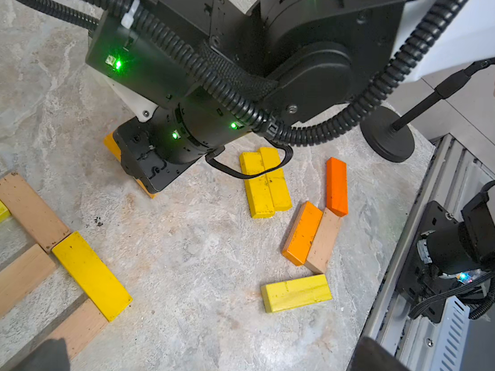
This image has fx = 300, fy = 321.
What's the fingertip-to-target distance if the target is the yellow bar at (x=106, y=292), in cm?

Around 23.1 centimetres, I'd say.

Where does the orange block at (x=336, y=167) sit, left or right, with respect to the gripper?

For the orange block at (x=336, y=167), it's right.

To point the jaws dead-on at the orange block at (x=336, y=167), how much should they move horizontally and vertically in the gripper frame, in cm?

Shift 20.3 centimetres right and 11.6 centimetres down.

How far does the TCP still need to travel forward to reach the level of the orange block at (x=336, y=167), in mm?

370 millimetres from the fingertips.

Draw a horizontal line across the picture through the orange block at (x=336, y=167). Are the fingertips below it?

Yes.

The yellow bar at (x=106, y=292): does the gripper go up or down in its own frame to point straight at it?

You'd move down.

